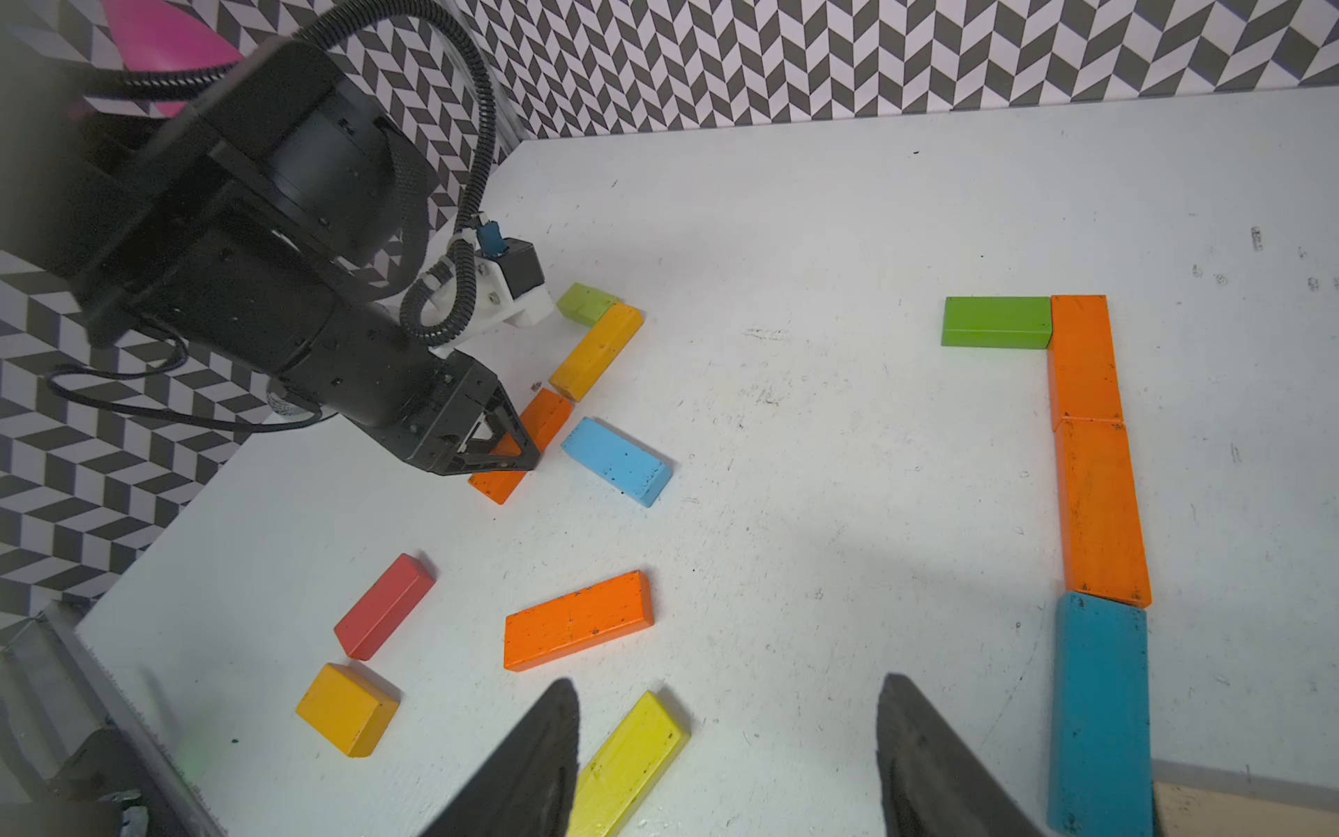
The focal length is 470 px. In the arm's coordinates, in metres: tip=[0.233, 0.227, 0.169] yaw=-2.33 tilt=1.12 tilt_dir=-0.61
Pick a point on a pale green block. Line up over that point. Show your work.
Pale green block: pixel (586, 303)
Spot straight below the gripper: (807, 760)
Error right in the image ≈ -0.155 m
Error up in the image ≈ 0.331 m
Image right, in the arm's axes = (cos(yaw), sin(yaw)) = (cos(-2.33), sin(-2.33)) = (-0.688, -0.725)
Image up, in the arm's axes = (-sin(yaw), cos(yaw)) = (0.725, -0.688)
Move = error right × image right + error up × image up = -0.155 × (-0.688, -0.725) + 0.331 × (0.725, -0.688) = (0.347, -0.115) m
Target = tip + move = (0.233, 0.227) + (0.347, -0.115) = (0.580, 0.112) m
Distance to move = √(0.347² + (-0.115)²) = 0.366 m
Lined up before moving (within 0.02 m)? 0.366 ≥ 0.02, so no
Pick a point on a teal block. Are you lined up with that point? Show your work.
Teal block: pixel (1100, 709)
Spot straight below the gripper: (807, 760)
Error right in the image ≈ 0.118 m
Error up in the image ≈ 0.014 m
Image right, in the arm's axes = (cos(yaw), sin(yaw)) = (cos(-2.33), sin(-2.33)) = (-0.688, -0.725)
Image up, in the arm's axes = (-sin(yaw), cos(yaw)) = (0.725, -0.688)
Move = error right × image right + error up × image up = 0.118 × (-0.688, -0.725) + 0.014 × (0.725, -0.688) = (-0.071, -0.095) m
Target = tip + move = (0.233, 0.227) + (-0.071, -0.095) = (0.162, 0.132) m
Distance to move = √((-0.071)² + (-0.095)²) = 0.119 m
Lined up (within 0.02 m)? 0.119 ≥ 0.02, so no
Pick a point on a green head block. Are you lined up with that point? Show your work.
Green head block: pixel (995, 320)
Spot straight below the gripper: (807, 760)
Error right in the image ≈ 0.146 m
Error up in the image ≈ 0.213 m
Image right, in the arm's axes = (cos(yaw), sin(yaw)) = (cos(-2.33), sin(-2.33)) = (-0.688, -0.725)
Image up, in the arm's axes = (-sin(yaw), cos(yaw)) = (0.725, -0.688)
Move = error right × image right + error up × image up = 0.146 × (-0.688, -0.725) + 0.213 × (0.725, -0.688) = (0.054, -0.252) m
Target = tip + move = (0.233, 0.227) + (0.054, -0.252) = (0.287, -0.025) m
Distance to move = √(0.054² + (-0.252)²) = 0.258 m
Lined up (within 0.02 m)? 0.258 ≥ 0.02, so no
